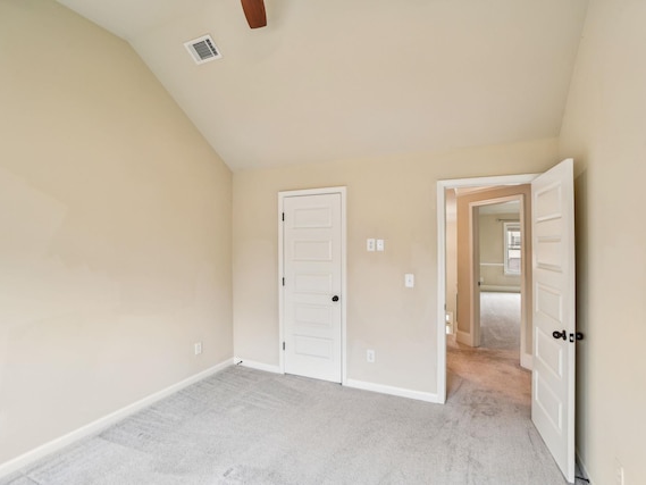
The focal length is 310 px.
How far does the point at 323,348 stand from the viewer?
3521 millimetres

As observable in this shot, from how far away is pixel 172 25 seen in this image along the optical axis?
8.26 ft

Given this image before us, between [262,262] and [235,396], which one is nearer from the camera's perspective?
[235,396]

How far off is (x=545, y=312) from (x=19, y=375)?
12.2ft

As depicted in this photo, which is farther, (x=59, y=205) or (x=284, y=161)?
(x=284, y=161)

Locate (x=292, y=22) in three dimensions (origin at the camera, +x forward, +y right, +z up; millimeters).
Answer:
(2308, -223, 1616)

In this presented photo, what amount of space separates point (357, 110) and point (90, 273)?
103 inches

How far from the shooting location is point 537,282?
252 centimetres

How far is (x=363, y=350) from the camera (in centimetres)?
330

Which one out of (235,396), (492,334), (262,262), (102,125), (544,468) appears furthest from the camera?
(492,334)

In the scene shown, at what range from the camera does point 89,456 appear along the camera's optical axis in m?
2.24

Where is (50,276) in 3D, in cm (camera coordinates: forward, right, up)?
(228, -196, -25)

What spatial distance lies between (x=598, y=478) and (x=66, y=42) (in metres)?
4.55

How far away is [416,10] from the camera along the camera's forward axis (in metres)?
2.09

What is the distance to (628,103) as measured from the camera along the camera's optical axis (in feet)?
4.98

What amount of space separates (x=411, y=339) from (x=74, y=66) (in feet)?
12.0

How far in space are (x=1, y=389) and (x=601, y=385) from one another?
370 cm

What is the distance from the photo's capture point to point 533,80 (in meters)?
2.31

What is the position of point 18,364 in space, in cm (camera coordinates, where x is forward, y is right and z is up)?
(211, -203, -81)

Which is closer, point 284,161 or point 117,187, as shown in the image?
point 117,187

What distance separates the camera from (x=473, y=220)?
16.2 ft

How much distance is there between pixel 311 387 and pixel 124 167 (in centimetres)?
280

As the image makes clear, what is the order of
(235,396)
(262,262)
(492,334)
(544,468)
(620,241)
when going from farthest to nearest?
(492,334)
(262,262)
(235,396)
(544,468)
(620,241)
